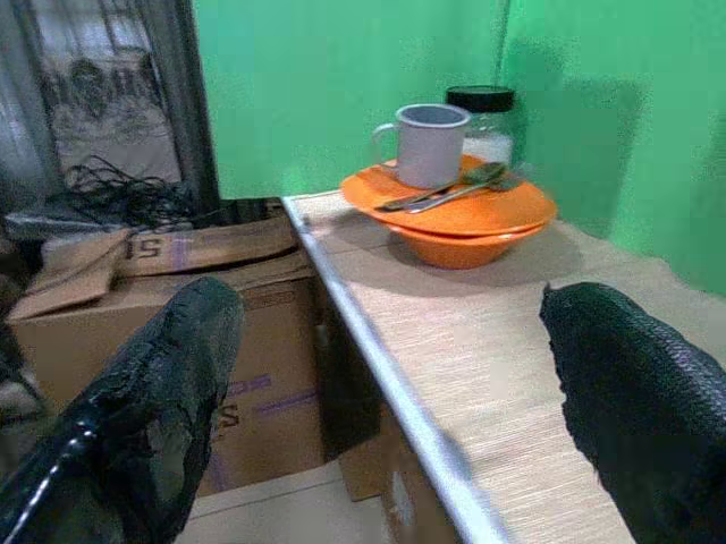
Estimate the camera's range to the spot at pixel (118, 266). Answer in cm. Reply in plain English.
Roughly 87.3 cm from the viewpoint.
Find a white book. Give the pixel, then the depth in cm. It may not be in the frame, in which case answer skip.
skip
